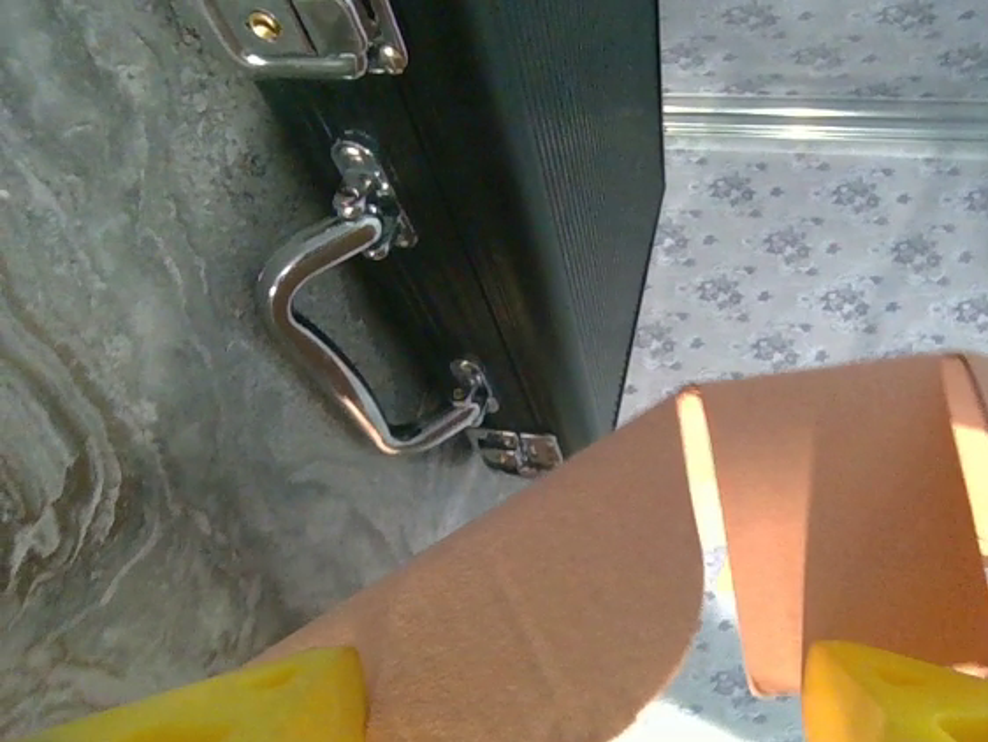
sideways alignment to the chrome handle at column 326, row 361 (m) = 0.072 to the left
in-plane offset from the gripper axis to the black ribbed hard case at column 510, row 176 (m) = 0.017 to the left, then 0.053 up
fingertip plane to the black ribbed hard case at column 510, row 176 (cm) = 11.0
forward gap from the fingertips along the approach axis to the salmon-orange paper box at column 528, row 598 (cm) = 0.8
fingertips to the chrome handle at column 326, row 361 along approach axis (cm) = 11.4
